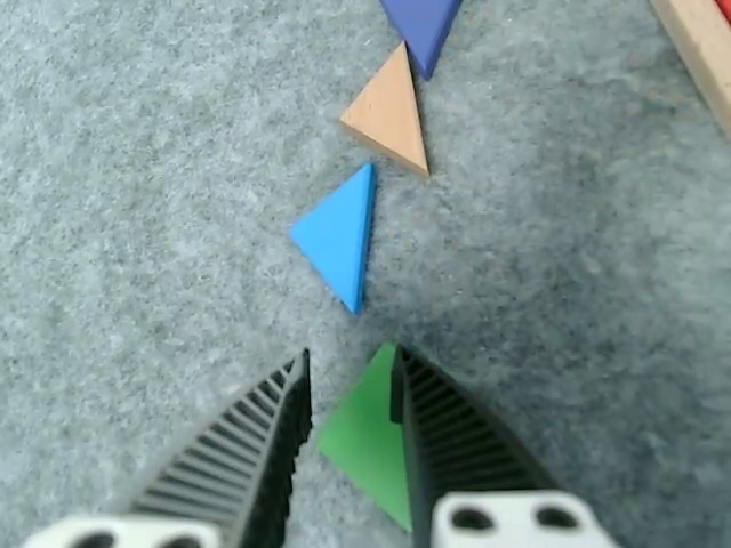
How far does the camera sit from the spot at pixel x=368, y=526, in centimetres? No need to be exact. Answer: 13 centimetres.
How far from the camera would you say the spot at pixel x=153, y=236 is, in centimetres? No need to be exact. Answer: 17 centimetres.
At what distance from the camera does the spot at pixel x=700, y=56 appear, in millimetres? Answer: 125 millimetres.
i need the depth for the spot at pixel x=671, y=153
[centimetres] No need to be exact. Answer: 13 centimetres.
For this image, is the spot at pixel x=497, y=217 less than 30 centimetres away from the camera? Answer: Yep.
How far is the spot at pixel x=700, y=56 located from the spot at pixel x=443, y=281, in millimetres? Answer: 83 millimetres.
